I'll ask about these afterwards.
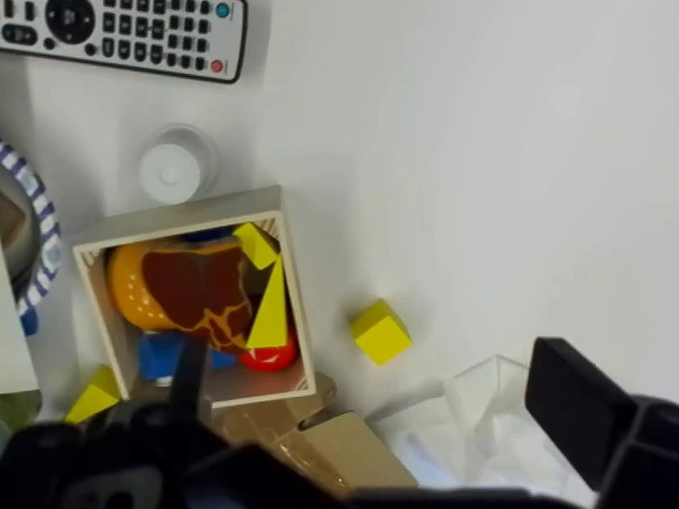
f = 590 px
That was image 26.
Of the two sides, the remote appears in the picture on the left.
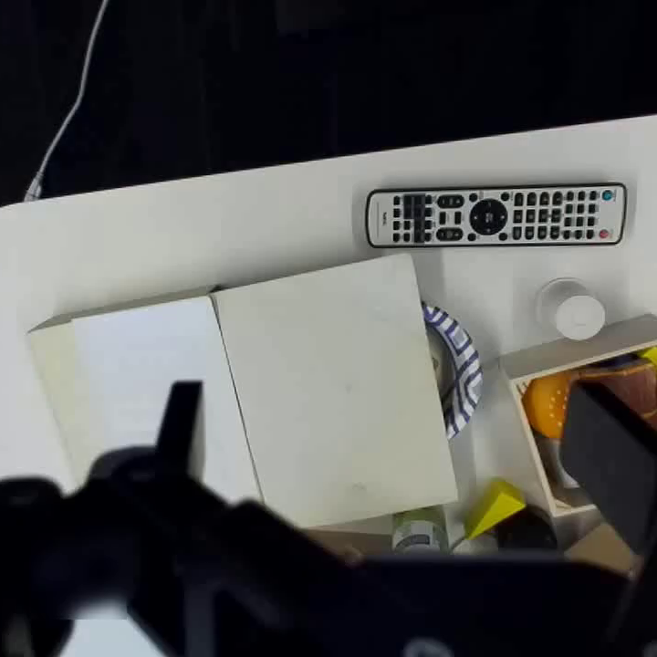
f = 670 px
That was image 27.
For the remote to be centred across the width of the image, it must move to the left.
